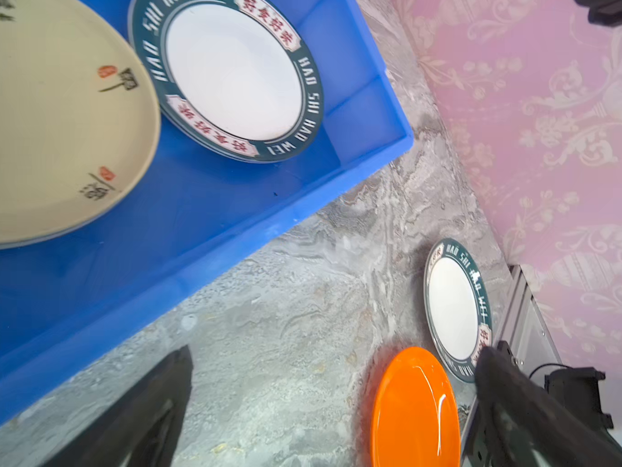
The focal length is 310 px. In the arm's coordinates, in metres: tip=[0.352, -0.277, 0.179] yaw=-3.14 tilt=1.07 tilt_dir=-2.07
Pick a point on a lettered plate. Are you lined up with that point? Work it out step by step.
Lettered plate: at (226, 56)
Spot straight below the gripper: (170, 350)
Offset right in the picture ≈ -0.002 m
Offset up in the picture ≈ 0.231 m
Picture right, in the arm's axes = (cos(yaw), sin(yaw)) = (cos(-3.14), sin(-3.14)) = (-1.000, -0.002)
Picture up, in the arm's axes = (-sin(yaw), cos(yaw)) = (0.002, -1.000)
Move = offset right · picture right + offset up · picture up = -0.002 · (-1.000, -0.002) + 0.231 · (0.002, -1.000) = (0.002, -0.231) m
New position = tip + move = (0.352, -0.277) + (0.002, -0.231) = (0.354, -0.508) m
Length of the move = √(0.002² + (-0.231)²) = 0.231 m
Lined up (within 0.02 m)? 0.231 ≥ 0.02, so no
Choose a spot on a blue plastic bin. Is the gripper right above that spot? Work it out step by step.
Blue plastic bin: at (7, 318)
Spot straight below the gripper: (170, 350)
Offset right in the picture ≈ -0.084 m
Offset up in the picture ≈ 0.017 m
Picture right, in the arm's axes = (cos(yaw), sin(yaw)) = (cos(-3.14), sin(-3.14)) = (-1.000, -0.002)
Picture up, in the arm's axes = (-sin(yaw), cos(yaw)) = (0.002, -1.000)
Move = offset right · picture right + offset up · picture up = -0.084 · (-1.000, -0.002) + 0.017 · (0.002, -1.000) = (0.084, -0.017) m
New position = tip + move = (0.352, -0.277) + (0.084, -0.017) = (0.436, -0.294) m
Length of the move = √(0.084² + (-0.017)²) = 0.086 m
Lined up (within 0.02 m)? 0.086 ≥ 0.02, so no
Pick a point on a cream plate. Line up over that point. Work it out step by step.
Cream plate: at (32, 121)
Spot straight below the gripper: (170, 350)
Offset right in the picture ≈ -0.103 m
Offset up in the picture ≈ 0.116 m
Picture right, in the arm's axes = (cos(yaw), sin(yaw)) = (cos(-3.14), sin(-3.14)) = (-1.000, -0.002)
Picture up, in the arm's axes = (-sin(yaw), cos(yaw)) = (0.002, -1.000)
Move = offset right · picture right + offset up · picture up = -0.103 · (-1.000, -0.002) + 0.116 · (0.002, -1.000) = (0.103, -0.116) m
New position = tip + move = (0.352, -0.277) + (0.103, -0.116) = (0.455, -0.393) m
Length of the move = √(0.103² + (-0.116)²) = 0.155 m
Already lined up (within 0.02 m)? 0.155 ≥ 0.02, so no
